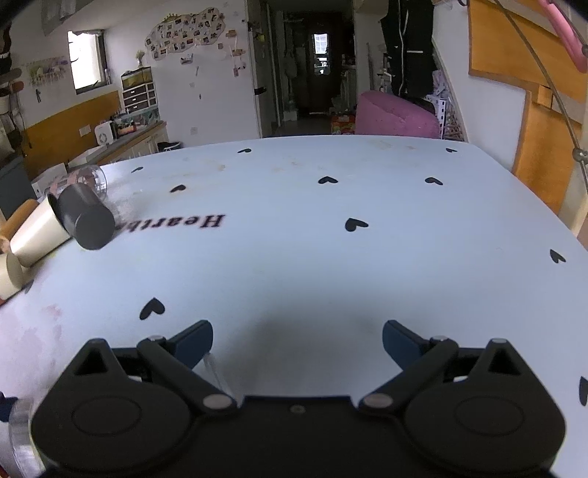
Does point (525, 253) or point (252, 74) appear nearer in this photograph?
point (525, 253)

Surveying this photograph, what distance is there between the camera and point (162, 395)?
0.176 feet

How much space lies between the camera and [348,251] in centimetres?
24.9

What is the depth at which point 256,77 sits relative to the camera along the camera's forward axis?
234.2 cm

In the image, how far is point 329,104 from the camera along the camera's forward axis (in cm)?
387.0

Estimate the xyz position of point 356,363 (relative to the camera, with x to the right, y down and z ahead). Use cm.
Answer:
(3.6, 6.9, 16.4)

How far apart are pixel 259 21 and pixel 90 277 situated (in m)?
3.270

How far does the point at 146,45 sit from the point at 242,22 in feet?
3.608

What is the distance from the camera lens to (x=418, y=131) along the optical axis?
0.683 meters

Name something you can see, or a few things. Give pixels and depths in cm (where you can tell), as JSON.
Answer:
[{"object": "grey cup", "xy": [86, 221], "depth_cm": 25.3}, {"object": "clear glass", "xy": [88, 179]}]

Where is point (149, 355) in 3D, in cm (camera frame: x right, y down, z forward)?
(-4.7, 3.1, 7.2)

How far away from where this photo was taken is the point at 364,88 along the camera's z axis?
7.356ft

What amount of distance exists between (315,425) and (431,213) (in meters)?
0.300

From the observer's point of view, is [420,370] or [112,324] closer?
[420,370]

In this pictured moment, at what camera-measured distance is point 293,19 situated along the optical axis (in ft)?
9.923

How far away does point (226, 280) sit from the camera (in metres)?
0.230

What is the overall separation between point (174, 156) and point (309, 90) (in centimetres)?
400.0

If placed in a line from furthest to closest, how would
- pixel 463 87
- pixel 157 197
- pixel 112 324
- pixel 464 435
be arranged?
1. pixel 463 87
2. pixel 157 197
3. pixel 112 324
4. pixel 464 435
